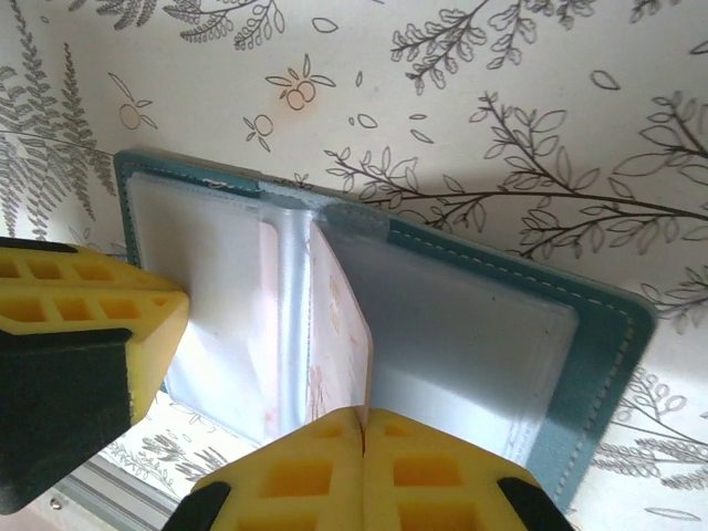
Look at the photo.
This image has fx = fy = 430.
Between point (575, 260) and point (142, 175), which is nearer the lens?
Point (575, 260)
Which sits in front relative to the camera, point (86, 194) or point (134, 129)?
Point (134, 129)
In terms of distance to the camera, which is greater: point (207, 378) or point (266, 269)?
Point (207, 378)
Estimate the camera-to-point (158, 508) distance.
250mm
